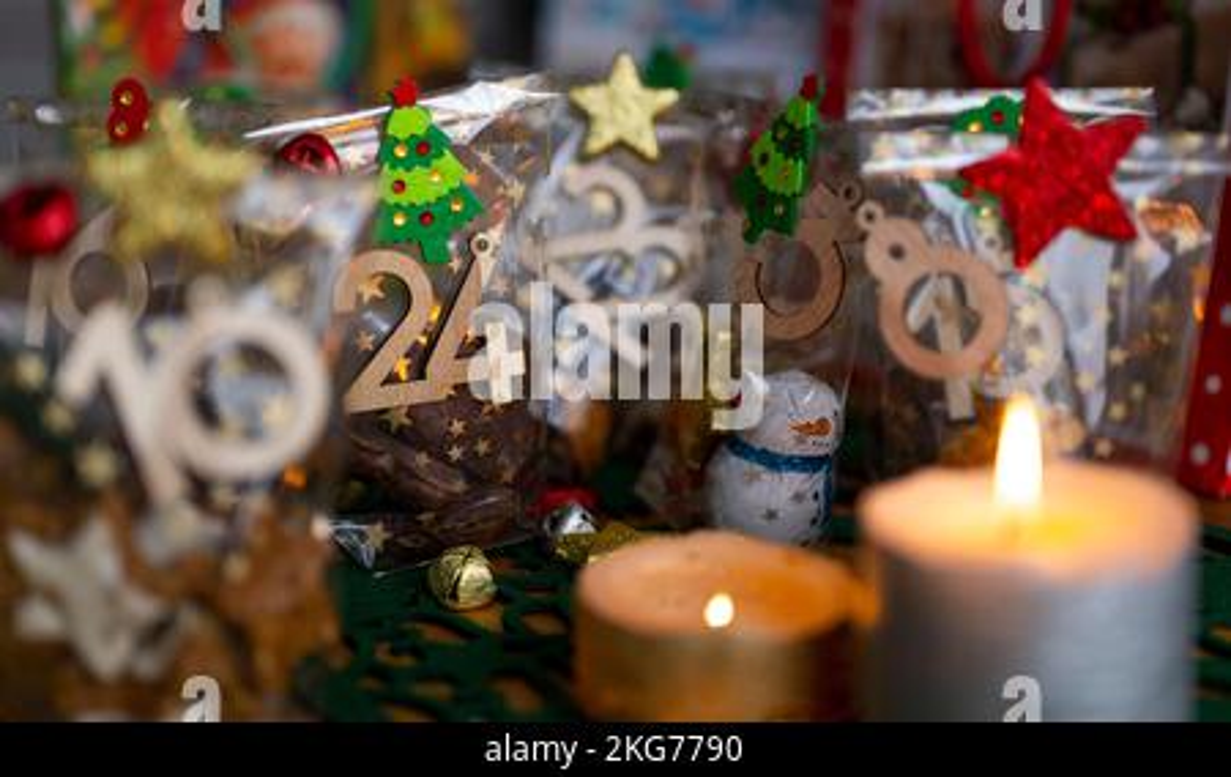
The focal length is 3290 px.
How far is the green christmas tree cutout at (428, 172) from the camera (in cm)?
58.0
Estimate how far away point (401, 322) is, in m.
0.59
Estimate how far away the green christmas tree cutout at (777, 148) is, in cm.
60.1
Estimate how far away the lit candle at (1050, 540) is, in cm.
49.8
